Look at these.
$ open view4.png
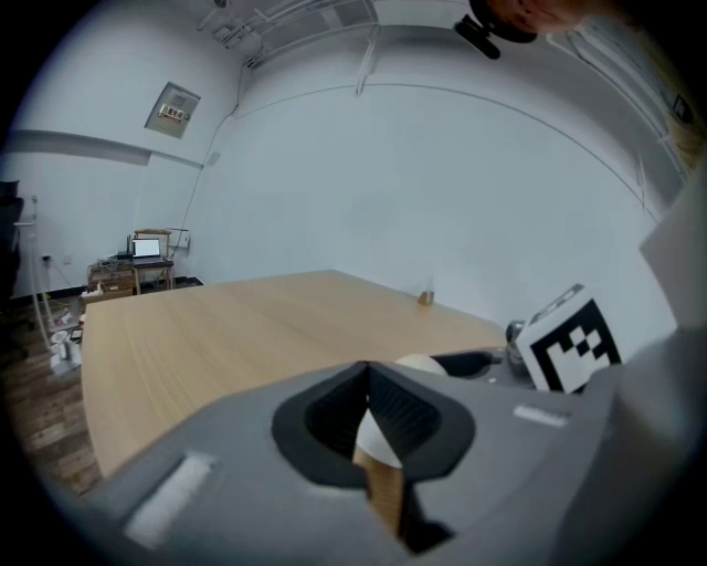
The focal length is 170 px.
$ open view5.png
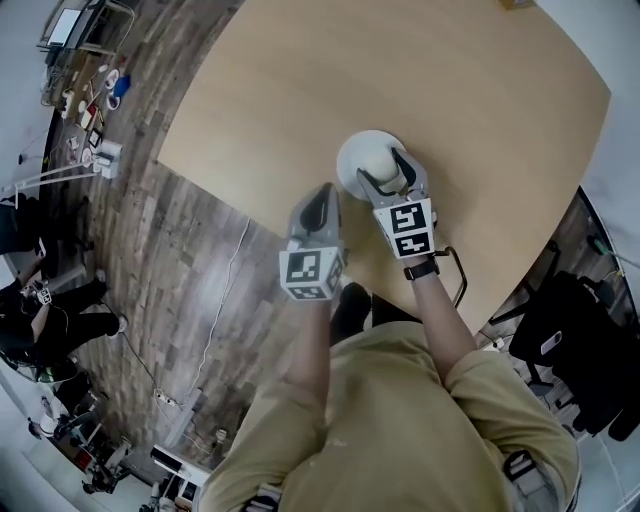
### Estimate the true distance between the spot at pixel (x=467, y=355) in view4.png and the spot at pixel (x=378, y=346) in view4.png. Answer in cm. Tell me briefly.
Just about 17.9 centimeters.

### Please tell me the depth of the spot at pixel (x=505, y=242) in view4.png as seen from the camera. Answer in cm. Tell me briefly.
Somewhere near 64.8 centimeters.

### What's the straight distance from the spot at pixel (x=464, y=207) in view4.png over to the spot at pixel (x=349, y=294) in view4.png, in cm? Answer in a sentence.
The distance is about 69.5 centimeters.

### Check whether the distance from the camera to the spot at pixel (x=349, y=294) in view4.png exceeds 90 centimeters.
no

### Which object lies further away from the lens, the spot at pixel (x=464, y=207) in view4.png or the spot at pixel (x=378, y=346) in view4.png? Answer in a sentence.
The spot at pixel (x=464, y=207) in view4.png is farther.

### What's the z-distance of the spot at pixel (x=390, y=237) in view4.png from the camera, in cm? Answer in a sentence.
That's 82.8 centimeters.

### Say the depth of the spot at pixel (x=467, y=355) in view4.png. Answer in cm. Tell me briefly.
Around 17.7 centimeters.

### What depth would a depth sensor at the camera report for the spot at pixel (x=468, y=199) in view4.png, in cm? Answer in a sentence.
It's 68.1 centimeters away.

